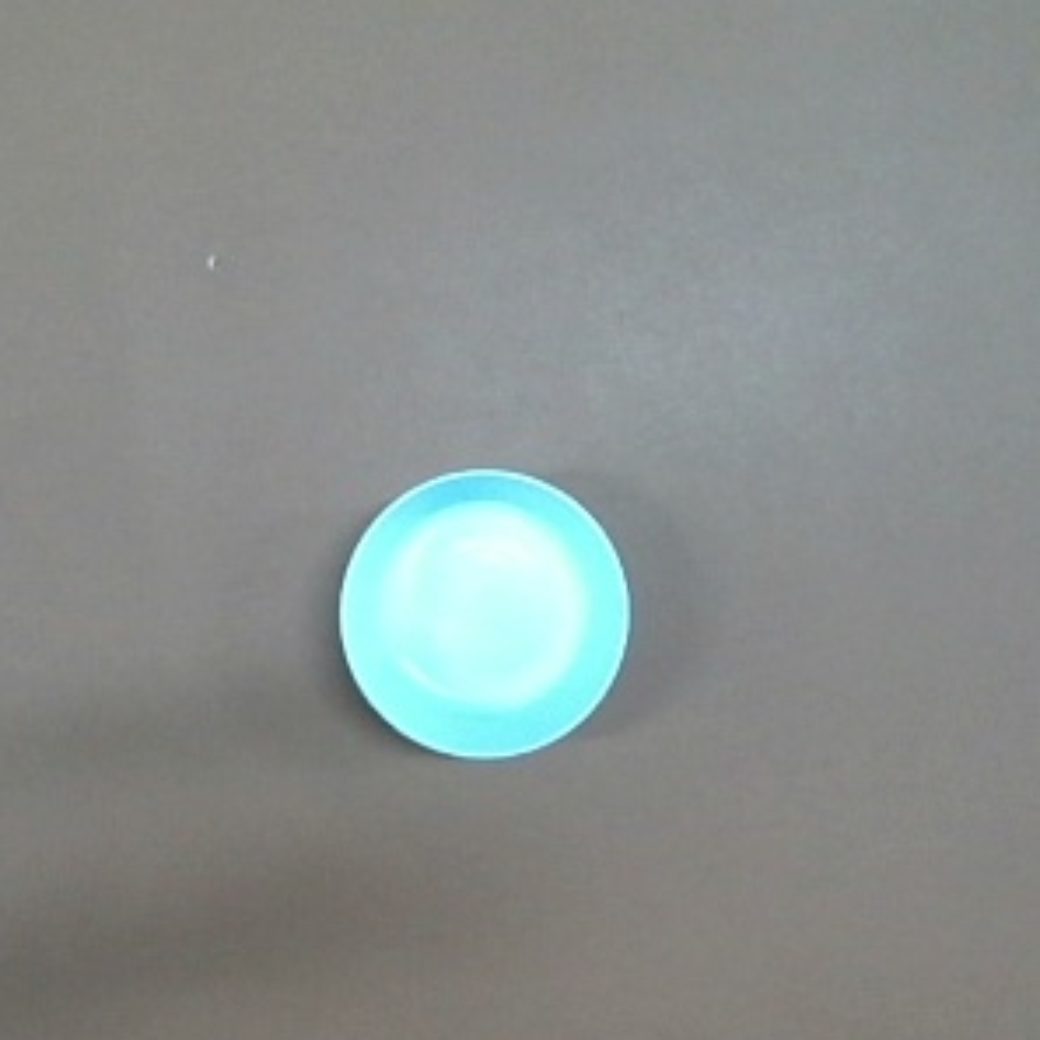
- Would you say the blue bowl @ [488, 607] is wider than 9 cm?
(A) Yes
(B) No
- A
